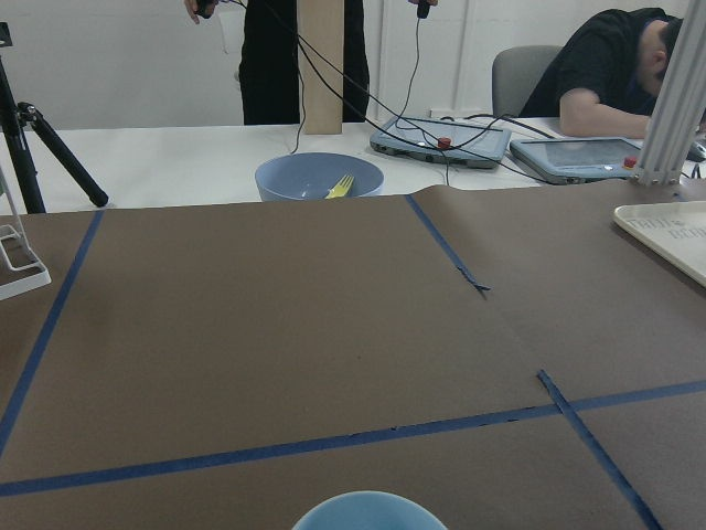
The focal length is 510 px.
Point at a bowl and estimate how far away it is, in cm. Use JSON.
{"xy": [302, 176], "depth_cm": 84.7}
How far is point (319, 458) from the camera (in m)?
0.343
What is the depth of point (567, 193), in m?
0.739
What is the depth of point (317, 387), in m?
0.399
